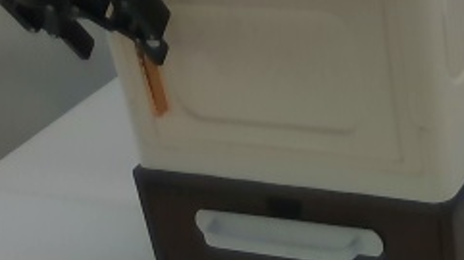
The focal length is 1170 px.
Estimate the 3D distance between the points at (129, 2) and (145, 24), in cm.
3.0
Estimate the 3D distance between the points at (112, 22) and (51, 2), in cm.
6.1
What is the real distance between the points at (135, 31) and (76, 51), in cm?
9.2
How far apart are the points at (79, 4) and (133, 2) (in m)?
0.050
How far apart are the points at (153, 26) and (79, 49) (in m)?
0.116
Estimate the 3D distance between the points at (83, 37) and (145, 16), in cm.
12.3
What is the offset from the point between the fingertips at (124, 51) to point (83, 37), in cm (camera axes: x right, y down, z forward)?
-3.7, -1.3, 0.4
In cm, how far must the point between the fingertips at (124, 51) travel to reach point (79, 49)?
4.0
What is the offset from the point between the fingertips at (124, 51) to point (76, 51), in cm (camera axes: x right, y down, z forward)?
-4.3, 0.0, -0.1
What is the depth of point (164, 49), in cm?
102.1
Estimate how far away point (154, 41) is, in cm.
100.5
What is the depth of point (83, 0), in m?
0.957
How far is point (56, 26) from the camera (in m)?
0.999
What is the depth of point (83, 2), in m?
0.959
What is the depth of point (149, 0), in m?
0.959
